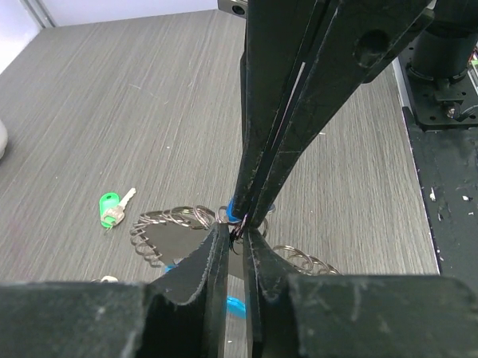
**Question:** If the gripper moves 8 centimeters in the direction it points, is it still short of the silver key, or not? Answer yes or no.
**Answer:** Yes

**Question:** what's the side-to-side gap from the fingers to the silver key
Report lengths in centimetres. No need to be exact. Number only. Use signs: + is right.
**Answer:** -14

